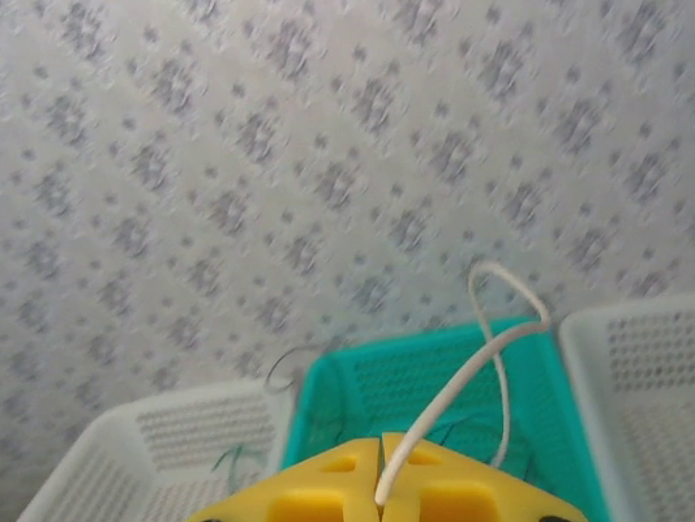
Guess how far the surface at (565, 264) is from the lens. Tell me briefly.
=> Looks like 51.7 cm.
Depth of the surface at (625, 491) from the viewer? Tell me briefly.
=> The depth is 34.2 cm.
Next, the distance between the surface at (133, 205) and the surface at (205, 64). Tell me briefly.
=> About 16.9 cm.
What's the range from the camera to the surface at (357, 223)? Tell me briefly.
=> 52.1 cm, roughly.
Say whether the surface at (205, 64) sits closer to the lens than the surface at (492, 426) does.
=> Yes
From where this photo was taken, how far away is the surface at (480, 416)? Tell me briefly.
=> 56.5 cm from the camera.
